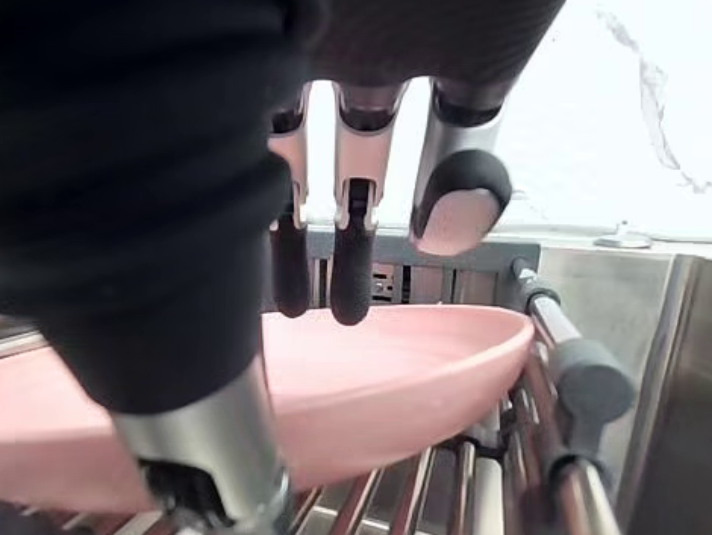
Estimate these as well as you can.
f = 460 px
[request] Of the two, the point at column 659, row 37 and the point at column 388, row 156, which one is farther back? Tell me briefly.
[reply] The point at column 659, row 37, by depth.
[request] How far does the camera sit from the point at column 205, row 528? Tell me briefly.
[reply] Maybe 7.4 centimetres.
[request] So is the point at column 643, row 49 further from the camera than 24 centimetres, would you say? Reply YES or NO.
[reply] YES.
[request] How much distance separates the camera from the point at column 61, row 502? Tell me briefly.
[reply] I'd say 9.1 centimetres.
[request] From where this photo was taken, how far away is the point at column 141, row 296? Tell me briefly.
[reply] 4.7 centimetres.
